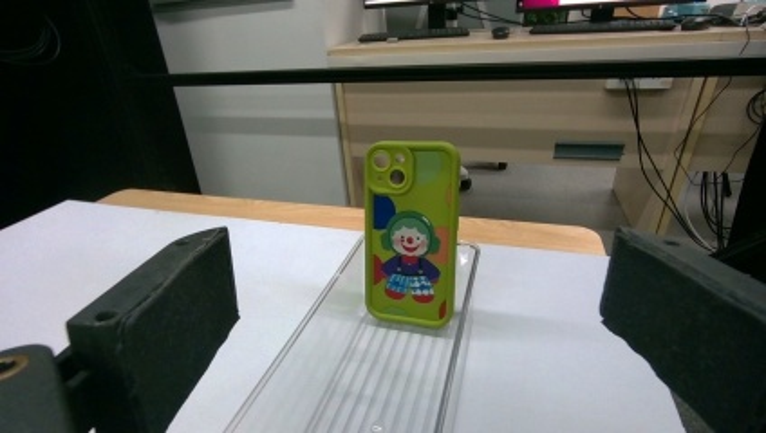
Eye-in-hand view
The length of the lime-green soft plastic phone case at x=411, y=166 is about 5.9in.
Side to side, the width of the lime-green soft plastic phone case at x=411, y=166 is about 2.9in.
